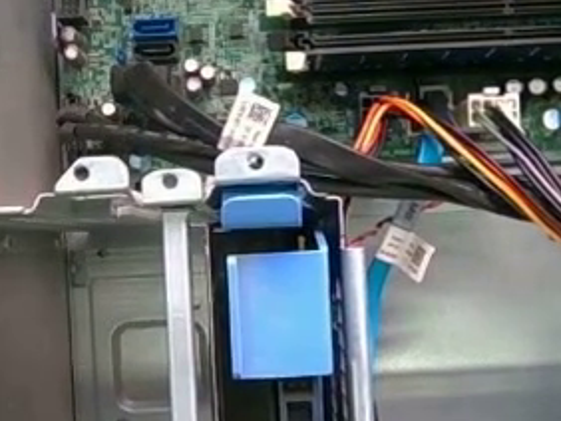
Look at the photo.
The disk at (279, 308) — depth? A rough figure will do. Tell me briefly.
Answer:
Seen from the camera, the disk at (279, 308) lies at a depth of 6 inches.
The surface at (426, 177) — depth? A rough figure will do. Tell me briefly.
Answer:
Seen from the camera, the surface at (426, 177) lies at a depth of 10 inches.
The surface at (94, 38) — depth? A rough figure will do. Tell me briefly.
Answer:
Seen from the camera, the surface at (94, 38) lies at a depth of 12 inches.
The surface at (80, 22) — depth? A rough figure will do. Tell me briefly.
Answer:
Seen from the camera, the surface at (80, 22) lies at a depth of 12 inches.
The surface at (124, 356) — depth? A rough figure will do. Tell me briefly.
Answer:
Seen from the camera, the surface at (124, 356) lies at a depth of 12 inches.
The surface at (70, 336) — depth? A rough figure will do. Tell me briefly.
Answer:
Seen from the camera, the surface at (70, 336) lies at a depth of 12 inches.
